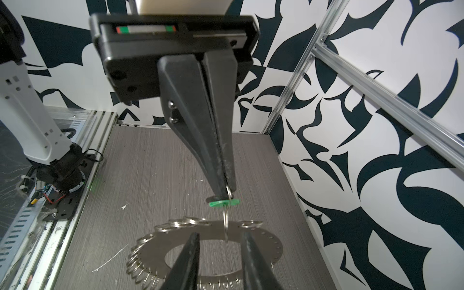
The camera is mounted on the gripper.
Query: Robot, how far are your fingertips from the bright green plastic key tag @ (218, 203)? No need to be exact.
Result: 2 cm
